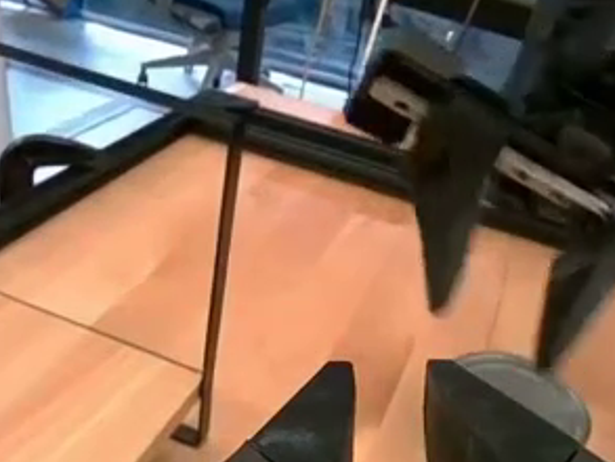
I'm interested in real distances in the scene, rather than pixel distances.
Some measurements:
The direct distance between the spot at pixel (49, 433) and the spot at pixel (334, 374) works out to 8.9 in.
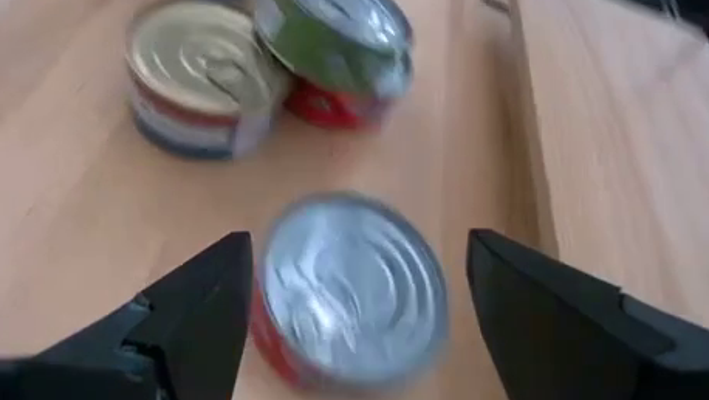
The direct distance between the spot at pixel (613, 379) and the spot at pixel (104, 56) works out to 11.6 in.
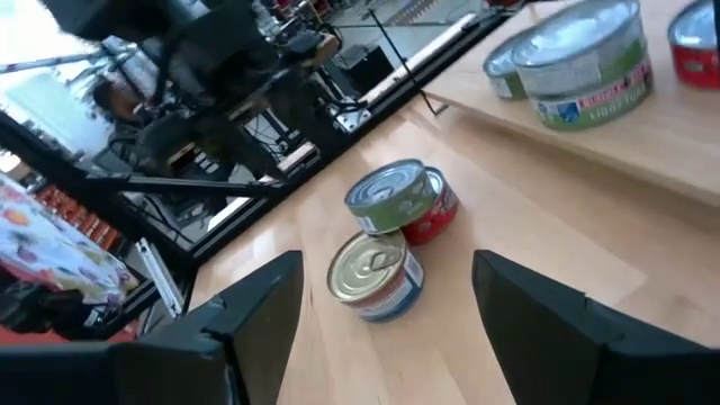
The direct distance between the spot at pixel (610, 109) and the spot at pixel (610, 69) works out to 1.3 in.
